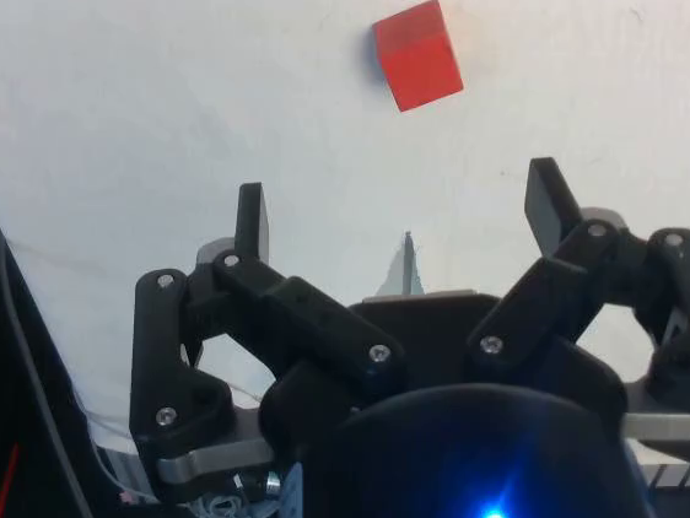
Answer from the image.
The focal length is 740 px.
Tell me how wide the cube is. 4.9 centimetres
Let me know the depth of the cube. 51.4 centimetres
